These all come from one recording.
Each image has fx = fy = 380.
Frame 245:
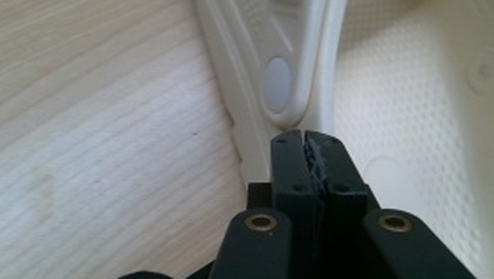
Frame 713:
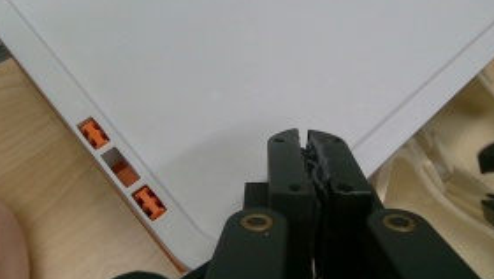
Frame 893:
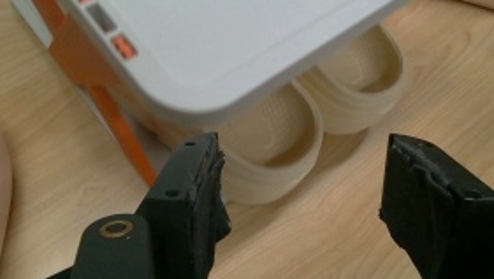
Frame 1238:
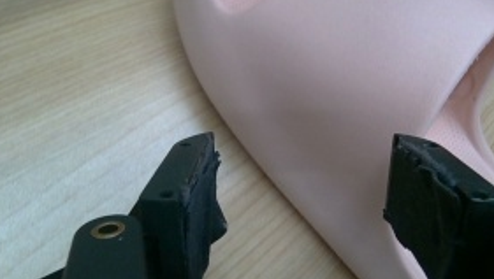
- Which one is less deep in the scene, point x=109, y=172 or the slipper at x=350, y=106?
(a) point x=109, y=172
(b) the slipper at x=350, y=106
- (b) the slipper at x=350, y=106
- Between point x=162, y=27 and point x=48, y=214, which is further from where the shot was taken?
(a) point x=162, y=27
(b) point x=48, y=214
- (a) point x=162, y=27
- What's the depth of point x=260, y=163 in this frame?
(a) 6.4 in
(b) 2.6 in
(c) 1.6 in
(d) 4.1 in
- (a) 6.4 in
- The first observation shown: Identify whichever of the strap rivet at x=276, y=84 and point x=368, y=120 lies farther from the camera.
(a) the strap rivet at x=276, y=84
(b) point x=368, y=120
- (b) point x=368, y=120
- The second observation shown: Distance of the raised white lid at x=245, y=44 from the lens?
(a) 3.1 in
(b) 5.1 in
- (b) 5.1 in
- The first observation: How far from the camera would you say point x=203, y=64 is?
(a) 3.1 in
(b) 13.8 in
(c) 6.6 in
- (c) 6.6 in
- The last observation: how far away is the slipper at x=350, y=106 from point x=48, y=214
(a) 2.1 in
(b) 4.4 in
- (b) 4.4 in
